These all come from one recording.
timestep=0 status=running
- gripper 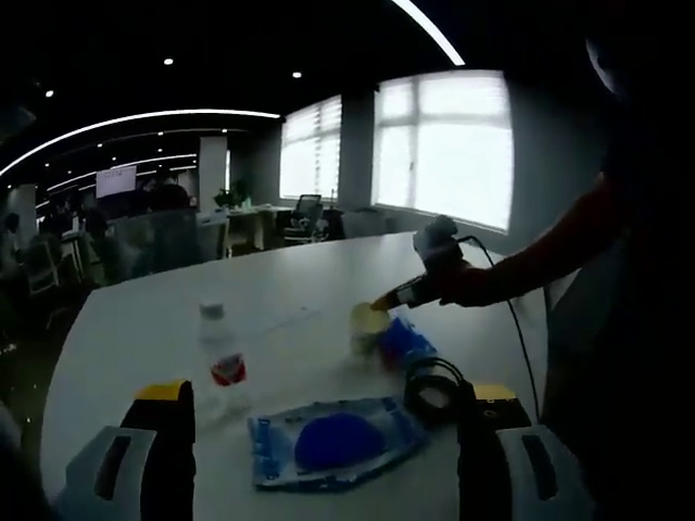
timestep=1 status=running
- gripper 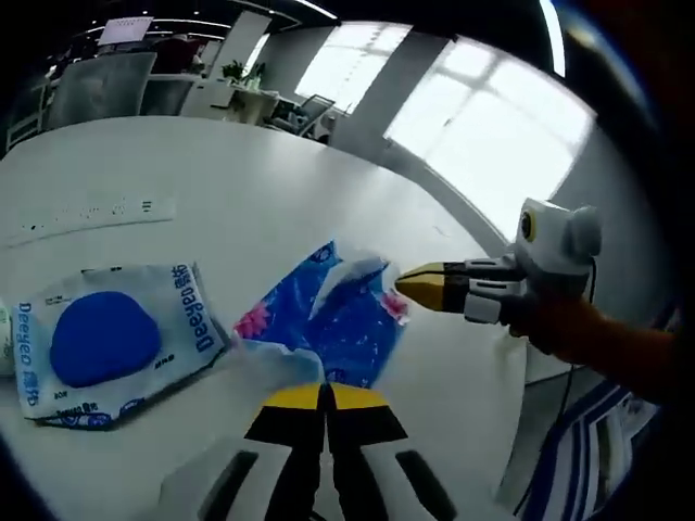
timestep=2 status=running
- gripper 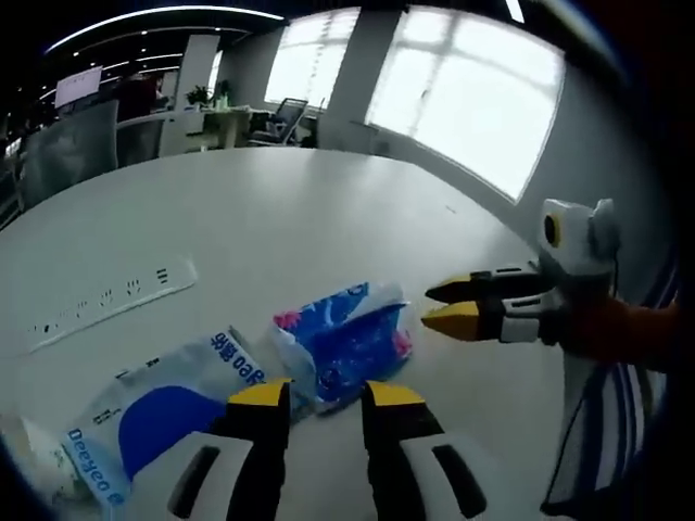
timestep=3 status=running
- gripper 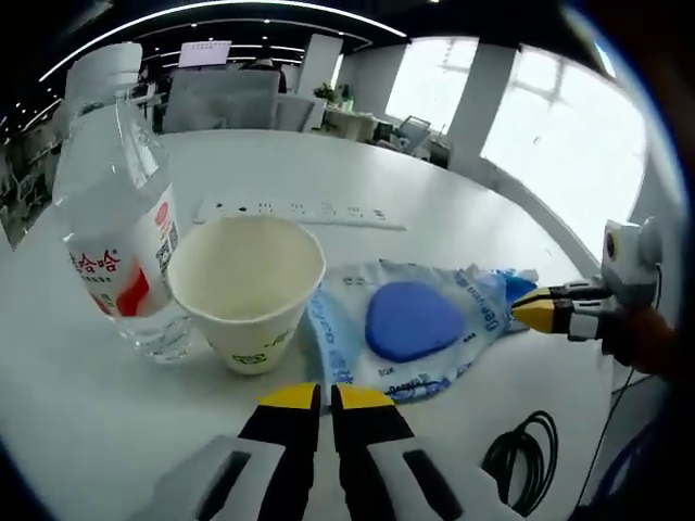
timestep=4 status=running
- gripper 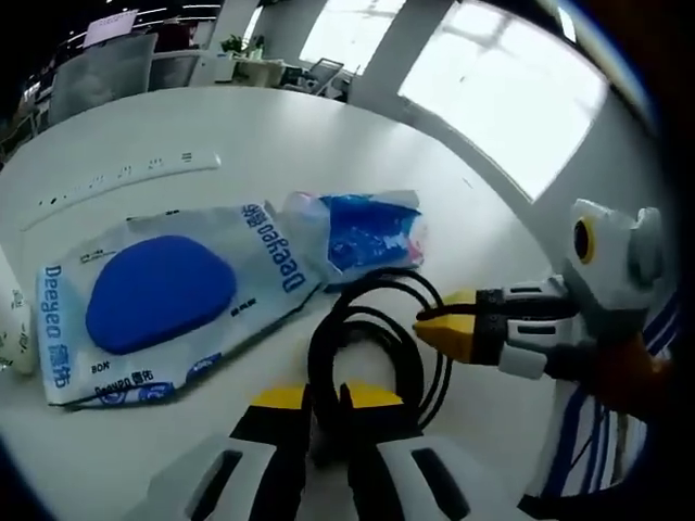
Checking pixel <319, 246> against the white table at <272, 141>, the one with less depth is pixel <319, 246>.
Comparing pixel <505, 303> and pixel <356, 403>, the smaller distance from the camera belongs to pixel <356, 403>.
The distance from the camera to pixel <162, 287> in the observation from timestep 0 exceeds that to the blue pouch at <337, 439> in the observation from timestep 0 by 0.401 meters.
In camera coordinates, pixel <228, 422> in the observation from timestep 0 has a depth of 0.255 meters.
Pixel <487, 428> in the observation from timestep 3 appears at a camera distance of 0.130 meters.
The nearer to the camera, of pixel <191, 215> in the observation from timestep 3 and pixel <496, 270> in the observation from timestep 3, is pixel <191, 215> in the observation from timestep 3.
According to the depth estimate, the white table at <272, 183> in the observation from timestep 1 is 0.375 meters from the camera.
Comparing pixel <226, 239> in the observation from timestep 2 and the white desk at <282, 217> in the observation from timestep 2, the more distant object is the white desk at <282, 217> in the observation from timestep 2.
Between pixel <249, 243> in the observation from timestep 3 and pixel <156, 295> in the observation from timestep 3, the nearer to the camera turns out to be pixel <156, 295> in the observation from timestep 3.
